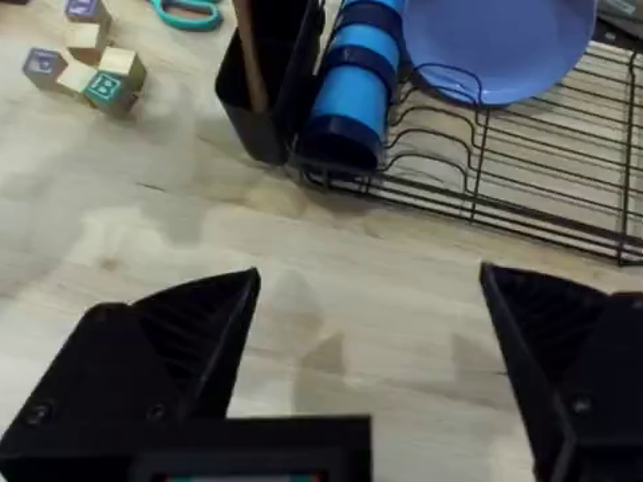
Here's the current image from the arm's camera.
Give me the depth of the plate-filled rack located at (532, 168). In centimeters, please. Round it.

Along the camera's viewing axis, the plate-filled rack located at (532, 168) is 51 cm out.

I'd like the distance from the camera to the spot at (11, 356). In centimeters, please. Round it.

From the lens, the spot at (11, 356) is about 45 cm away.

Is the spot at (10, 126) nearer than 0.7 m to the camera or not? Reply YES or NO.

YES

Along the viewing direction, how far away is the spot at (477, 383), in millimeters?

Along the camera's viewing axis, the spot at (477, 383) is 447 mm out.

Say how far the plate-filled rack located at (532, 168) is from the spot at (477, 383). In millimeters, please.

The estimated distance from the spot at (477, 383) to the plate-filled rack located at (532, 168) is 239 mm.

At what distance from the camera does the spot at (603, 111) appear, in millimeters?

From where the picture was taken, the spot at (603, 111) is about 539 mm away.

